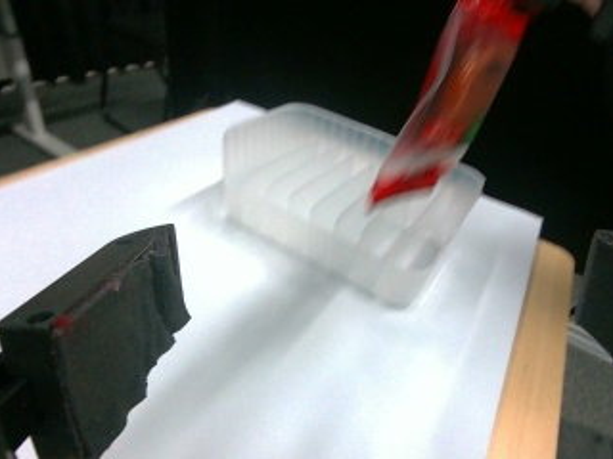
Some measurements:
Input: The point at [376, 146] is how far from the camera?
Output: The point at [376, 146] sits about 44.6 centimeters away.
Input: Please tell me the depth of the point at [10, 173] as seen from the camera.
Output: Maybe 155.0 centimeters.
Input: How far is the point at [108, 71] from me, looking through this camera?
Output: Approximately 219.3 centimeters.
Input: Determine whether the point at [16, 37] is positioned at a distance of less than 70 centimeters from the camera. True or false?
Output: false
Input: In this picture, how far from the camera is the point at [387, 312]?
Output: I'd estimate 36.2 centimeters.
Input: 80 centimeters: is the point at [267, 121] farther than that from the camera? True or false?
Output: false
